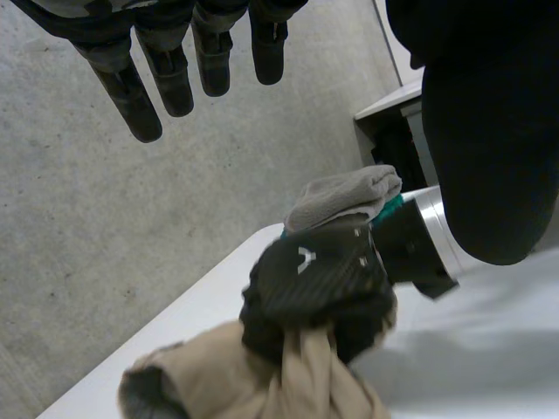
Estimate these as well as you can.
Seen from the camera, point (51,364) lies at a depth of 0.57 m.
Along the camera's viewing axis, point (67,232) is 0.62 m out.
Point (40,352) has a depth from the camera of 0.56 m.
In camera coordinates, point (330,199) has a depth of 0.61 m.
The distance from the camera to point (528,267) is 0.38 m.
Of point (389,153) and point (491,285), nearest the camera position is point (491,285).
